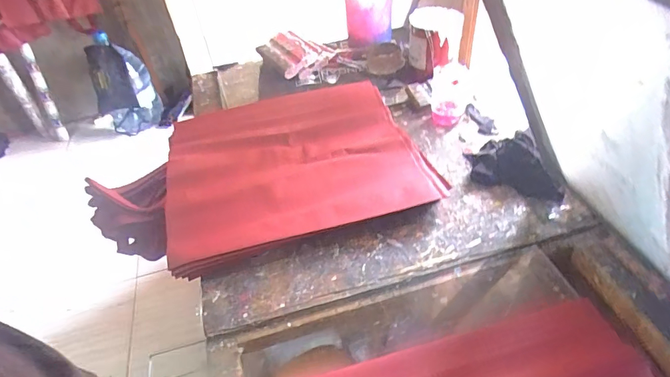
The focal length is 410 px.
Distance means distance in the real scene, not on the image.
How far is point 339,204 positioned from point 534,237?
0.984ft

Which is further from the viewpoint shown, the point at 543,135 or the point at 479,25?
the point at 479,25

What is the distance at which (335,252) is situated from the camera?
2.079 feet

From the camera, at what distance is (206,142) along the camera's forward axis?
0.803m

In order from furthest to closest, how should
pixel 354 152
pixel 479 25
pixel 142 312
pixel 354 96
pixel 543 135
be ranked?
1. pixel 142 312
2. pixel 479 25
3. pixel 354 96
4. pixel 354 152
5. pixel 543 135

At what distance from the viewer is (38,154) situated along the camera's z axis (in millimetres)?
1892

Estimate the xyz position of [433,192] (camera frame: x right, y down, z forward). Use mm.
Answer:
(156, 6, 651)

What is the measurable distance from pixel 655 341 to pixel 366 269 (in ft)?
1.220

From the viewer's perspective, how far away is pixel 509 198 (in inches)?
26.82

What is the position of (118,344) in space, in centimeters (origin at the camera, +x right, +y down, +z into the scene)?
(-63.6, 45.6, 121.3)

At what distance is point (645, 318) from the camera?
0.533 meters

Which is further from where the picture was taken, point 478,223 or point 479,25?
point 479,25

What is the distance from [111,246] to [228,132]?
138.8cm

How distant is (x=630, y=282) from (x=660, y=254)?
12.3 centimetres

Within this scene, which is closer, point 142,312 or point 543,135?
point 543,135

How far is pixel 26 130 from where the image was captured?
1844 mm

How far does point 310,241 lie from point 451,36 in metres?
0.540

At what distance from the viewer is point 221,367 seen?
0.526m

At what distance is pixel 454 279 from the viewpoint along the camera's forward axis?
1.942ft

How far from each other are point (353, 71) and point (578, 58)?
1.893ft

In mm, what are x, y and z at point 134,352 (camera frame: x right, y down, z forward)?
(-578, 472, 1194)

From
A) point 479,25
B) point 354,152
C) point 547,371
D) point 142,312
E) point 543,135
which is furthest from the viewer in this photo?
point 142,312

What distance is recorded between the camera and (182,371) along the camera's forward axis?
3.671 feet
